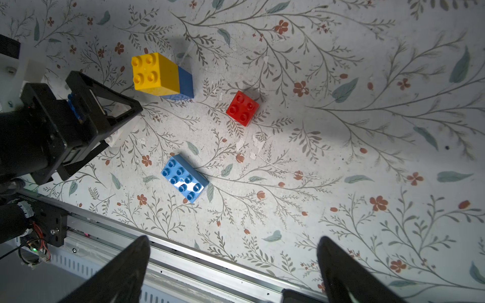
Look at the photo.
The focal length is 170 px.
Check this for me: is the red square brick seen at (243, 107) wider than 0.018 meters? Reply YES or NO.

YES

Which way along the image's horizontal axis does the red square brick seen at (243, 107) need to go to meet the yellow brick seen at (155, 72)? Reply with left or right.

left

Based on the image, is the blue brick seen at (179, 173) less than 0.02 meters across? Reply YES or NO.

NO

